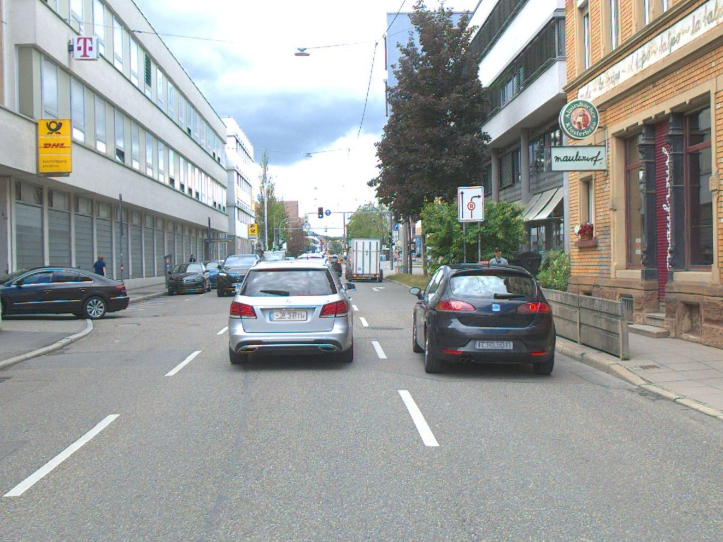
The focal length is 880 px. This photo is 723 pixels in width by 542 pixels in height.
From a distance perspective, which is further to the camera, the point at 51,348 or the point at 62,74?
the point at 62,74

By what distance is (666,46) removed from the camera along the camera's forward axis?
15259mm

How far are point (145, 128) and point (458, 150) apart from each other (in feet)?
55.7

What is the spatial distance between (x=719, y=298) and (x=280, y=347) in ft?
21.7

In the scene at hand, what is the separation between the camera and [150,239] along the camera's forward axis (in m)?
50.4

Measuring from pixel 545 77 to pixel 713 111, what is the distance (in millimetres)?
22912

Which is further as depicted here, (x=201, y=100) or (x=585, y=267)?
(x=201, y=100)

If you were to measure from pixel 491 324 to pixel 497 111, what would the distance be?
35.9 metres

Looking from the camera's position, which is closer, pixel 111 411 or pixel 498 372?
pixel 111 411

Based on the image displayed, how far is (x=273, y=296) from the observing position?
480 inches

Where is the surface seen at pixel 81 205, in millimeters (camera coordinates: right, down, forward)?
(-11526, -2582, 36165)

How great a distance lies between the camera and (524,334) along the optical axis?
1109cm

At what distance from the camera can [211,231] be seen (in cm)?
7728

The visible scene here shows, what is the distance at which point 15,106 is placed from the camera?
92.0ft

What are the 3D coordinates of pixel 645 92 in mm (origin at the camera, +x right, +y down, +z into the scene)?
(5223, -3141, 16207)

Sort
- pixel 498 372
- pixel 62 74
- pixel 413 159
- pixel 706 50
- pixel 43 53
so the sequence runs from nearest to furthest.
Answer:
pixel 498 372 → pixel 706 50 → pixel 43 53 → pixel 62 74 → pixel 413 159

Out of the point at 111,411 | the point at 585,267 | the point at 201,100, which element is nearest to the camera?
the point at 111,411

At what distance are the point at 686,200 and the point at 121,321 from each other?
15.3m

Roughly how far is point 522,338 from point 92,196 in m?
29.1

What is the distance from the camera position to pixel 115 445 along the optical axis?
7.51 meters

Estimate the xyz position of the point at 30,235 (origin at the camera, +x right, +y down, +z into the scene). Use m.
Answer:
(-11.29, -1.17, 30.06)

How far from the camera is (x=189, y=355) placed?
14548 millimetres

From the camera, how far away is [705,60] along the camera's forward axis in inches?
539
